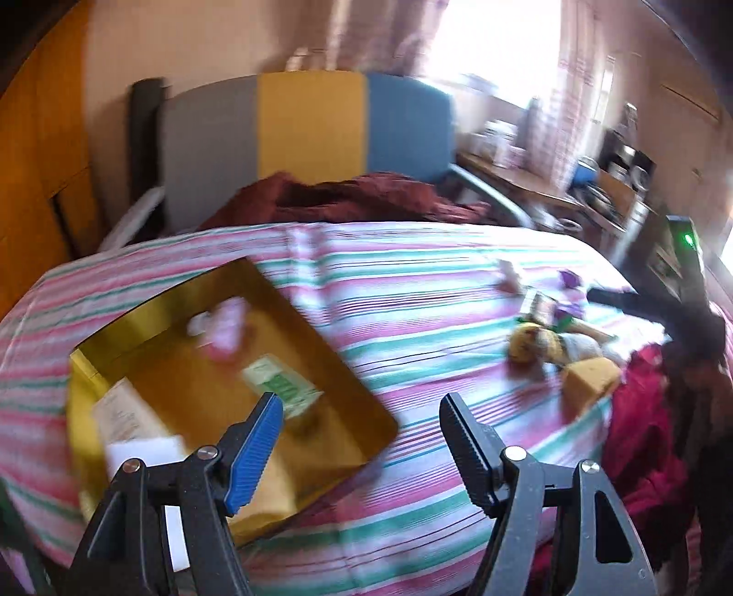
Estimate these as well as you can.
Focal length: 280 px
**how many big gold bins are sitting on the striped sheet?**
there's just one gold bin on the sheet.

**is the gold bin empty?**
no, it has things in it

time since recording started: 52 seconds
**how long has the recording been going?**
52 seconds

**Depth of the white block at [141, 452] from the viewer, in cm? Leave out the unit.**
13.2

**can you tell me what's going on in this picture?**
a robot or hand-held gripper faces a striped cloth with a gold bin holding a few items, a pile of small objects off to the right, and a padded grey, yellow and blue panel behind.

